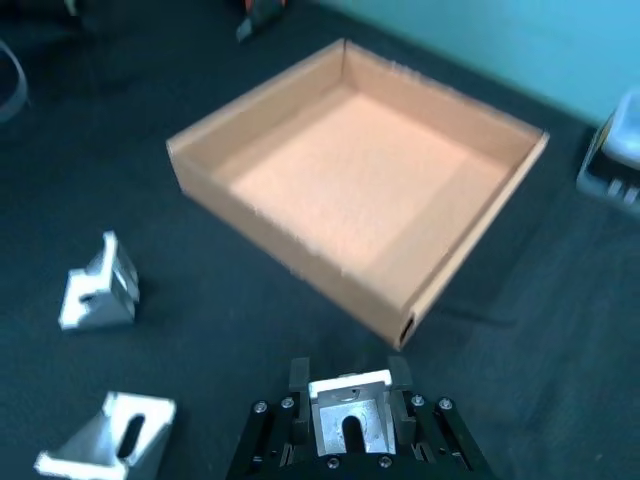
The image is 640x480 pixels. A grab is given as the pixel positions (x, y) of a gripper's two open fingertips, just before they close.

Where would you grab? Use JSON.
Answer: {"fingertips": [[66, 265], [139, 333]]}

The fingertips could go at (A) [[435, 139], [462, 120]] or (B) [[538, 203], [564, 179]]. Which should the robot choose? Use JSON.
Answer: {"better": "A", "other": "misses"}

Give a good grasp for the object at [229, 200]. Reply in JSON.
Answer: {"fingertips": [[451, 240], [479, 264]]}

